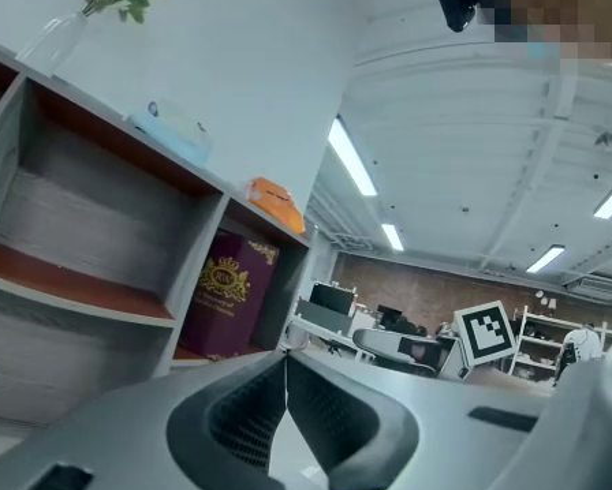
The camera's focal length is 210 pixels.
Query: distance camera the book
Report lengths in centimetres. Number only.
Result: 33.5
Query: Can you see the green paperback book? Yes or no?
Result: no
